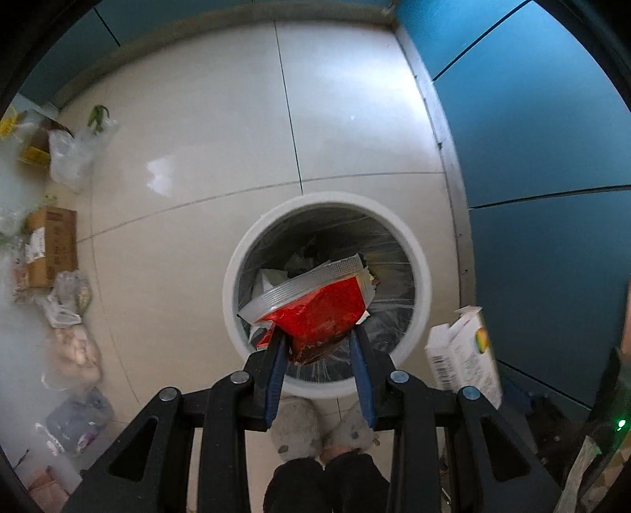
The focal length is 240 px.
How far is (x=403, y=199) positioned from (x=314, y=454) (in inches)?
27.17

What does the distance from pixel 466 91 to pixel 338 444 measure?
911 millimetres

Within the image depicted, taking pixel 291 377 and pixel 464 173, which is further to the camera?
pixel 464 173

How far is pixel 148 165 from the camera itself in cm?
43.3

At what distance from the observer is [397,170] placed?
0.520 m

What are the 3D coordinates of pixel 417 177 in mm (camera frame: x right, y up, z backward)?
(252, 219, -528)

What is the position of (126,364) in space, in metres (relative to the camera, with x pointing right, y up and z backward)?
(-0.523, -0.274, -0.451)

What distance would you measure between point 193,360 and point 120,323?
0.229m

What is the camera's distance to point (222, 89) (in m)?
0.442

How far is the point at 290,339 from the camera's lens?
4.21 inches

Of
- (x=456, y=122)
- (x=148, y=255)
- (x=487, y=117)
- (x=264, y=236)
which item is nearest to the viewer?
(x=264, y=236)

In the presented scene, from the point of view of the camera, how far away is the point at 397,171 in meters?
0.520

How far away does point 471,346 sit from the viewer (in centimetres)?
14.7

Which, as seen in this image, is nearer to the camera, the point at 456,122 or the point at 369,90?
the point at 456,122

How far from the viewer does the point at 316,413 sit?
1.745 ft

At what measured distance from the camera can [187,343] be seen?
1.565ft

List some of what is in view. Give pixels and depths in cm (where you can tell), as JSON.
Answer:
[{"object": "cardboard box", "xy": [53, 249]}, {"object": "round white trash bin", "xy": [237, 253], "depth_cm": 24.7}]

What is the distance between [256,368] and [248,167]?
482mm
